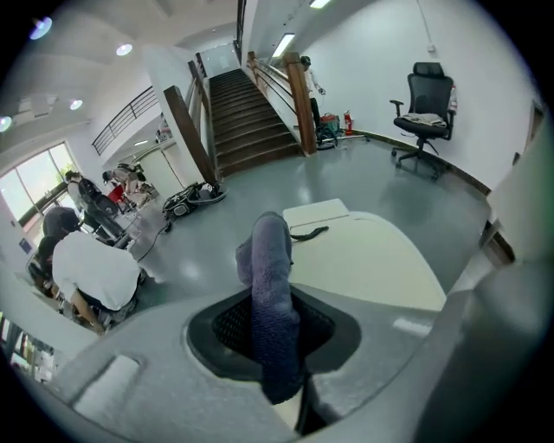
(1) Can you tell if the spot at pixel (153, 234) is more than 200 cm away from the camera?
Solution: No.
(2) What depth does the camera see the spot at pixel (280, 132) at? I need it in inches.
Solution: 71.3 in.
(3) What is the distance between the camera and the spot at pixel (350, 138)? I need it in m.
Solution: 1.827 m.
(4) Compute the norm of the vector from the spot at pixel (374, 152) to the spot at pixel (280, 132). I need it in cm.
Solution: 134.9 cm.
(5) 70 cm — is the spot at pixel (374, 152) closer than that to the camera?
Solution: No.
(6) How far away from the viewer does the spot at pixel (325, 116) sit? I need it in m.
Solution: 1.787 m.
